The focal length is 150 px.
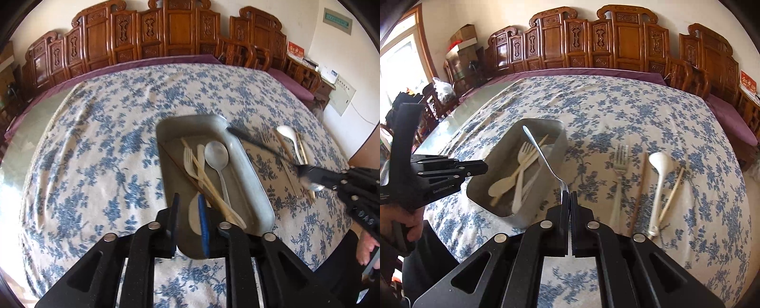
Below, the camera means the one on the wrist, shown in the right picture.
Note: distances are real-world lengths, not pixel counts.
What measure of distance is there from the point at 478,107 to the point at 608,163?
648 millimetres

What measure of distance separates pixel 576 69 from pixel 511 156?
3.608 ft

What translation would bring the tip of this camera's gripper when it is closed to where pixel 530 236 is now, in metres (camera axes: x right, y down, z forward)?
(-0.022, 0.003, -0.062)

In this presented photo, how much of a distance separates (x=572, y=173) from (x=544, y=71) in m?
1.260

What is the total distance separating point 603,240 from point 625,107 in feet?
1.326

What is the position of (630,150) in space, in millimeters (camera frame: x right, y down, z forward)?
(125, -19, 281)

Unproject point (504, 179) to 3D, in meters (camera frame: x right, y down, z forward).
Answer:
(-0.122, 0.037, 0.258)

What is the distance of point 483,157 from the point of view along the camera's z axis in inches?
12.89

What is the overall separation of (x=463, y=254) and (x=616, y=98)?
575mm

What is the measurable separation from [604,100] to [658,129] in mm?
197

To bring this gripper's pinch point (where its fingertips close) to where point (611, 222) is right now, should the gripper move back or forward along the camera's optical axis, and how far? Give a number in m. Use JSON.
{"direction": "forward", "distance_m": 0.066}

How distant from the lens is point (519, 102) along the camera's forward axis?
0.503 meters

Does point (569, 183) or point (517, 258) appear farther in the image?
point (569, 183)

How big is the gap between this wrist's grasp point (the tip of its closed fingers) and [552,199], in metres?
0.114

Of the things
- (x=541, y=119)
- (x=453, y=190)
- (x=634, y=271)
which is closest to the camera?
(x=634, y=271)

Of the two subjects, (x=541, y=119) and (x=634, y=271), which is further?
(x=541, y=119)

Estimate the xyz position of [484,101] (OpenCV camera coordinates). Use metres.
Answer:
(-0.438, -0.305, 0.620)

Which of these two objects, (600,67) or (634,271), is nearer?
(634,271)

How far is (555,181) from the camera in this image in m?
0.258

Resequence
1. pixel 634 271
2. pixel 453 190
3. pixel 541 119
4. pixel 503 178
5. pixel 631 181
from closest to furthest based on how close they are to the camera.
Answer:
pixel 634 271 < pixel 453 190 < pixel 631 181 < pixel 503 178 < pixel 541 119

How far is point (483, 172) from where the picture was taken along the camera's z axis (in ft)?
0.652

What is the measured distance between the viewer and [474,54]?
4.173 ft

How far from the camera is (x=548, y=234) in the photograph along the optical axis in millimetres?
74

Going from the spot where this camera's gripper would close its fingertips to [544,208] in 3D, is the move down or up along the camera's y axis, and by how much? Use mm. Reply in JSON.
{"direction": "down", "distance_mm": 42}

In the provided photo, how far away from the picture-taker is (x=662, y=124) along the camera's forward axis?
0.323 m

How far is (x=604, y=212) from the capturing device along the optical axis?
20.8 centimetres

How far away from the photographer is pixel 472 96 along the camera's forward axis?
0.750 m
